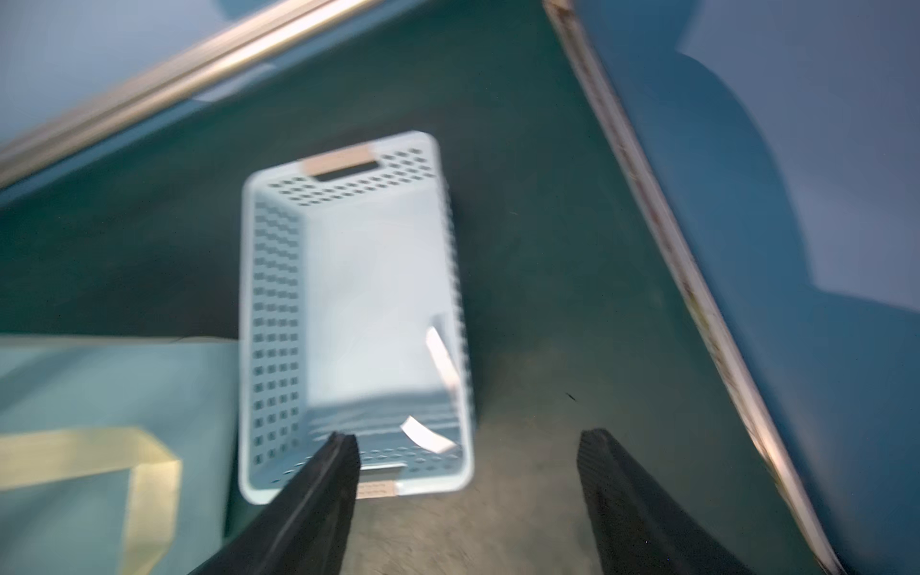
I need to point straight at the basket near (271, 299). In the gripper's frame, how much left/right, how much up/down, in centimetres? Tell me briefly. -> Move 21.5 centimeters to the left and 9.8 centimeters down.
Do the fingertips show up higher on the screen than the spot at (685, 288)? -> No.
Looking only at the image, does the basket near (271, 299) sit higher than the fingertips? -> Yes.
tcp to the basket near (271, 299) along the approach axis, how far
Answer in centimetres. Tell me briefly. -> That'd be 24.8 centimeters.
